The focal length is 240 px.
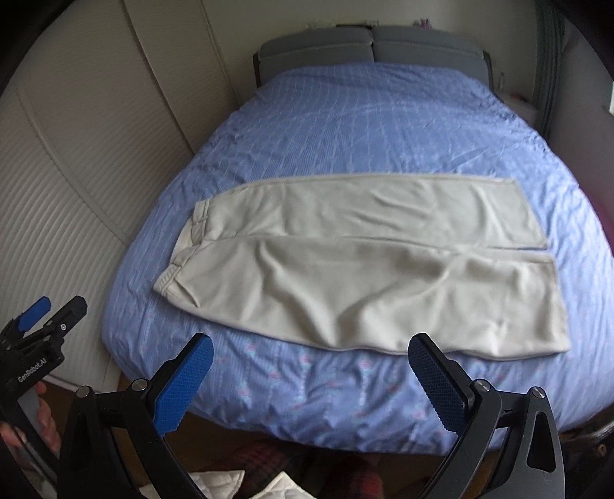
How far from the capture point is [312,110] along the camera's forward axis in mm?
875

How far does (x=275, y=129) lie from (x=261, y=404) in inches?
36.11

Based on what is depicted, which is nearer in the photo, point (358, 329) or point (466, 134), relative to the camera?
point (358, 329)

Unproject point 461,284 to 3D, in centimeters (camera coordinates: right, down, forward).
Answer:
(26.9, 3.7, 36.0)

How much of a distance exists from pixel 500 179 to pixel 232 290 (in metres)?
0.750

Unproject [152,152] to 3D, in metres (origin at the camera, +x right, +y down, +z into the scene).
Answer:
(-1.022, -0.717, 1.159)

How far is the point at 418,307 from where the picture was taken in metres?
0.360

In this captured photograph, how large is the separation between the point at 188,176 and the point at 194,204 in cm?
22.4

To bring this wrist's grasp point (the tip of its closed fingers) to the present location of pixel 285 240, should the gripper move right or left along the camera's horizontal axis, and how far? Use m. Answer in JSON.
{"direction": "left", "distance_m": 0.050}

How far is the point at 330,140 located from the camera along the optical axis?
0.688 meters

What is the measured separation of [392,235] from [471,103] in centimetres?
105.8

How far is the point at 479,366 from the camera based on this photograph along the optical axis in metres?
0.296

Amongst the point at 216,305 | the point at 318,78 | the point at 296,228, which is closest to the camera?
the point at 216,305

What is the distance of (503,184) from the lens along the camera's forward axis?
1.538 ft

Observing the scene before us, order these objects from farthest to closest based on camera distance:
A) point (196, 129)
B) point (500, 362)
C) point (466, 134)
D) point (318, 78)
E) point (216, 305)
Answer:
point (196, 129)
point (318, 78)
point (466, 134)
point (216, 305)
point (500, 362)

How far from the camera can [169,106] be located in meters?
1.171

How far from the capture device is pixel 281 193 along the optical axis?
1.861 ft

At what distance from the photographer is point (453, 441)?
250mm

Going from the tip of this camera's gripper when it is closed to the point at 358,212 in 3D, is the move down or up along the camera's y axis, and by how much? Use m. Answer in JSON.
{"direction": "up", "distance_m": 0.146}

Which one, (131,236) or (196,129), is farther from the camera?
(196,129)

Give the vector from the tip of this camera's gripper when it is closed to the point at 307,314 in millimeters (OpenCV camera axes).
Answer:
(-6, 48, 263)

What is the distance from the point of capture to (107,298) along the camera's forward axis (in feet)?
1.773

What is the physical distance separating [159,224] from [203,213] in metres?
0.232

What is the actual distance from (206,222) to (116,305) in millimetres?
382

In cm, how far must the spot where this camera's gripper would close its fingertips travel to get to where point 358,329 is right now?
24.6

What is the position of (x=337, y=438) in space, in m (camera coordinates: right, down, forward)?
(0.045, 0.286, 0.308)
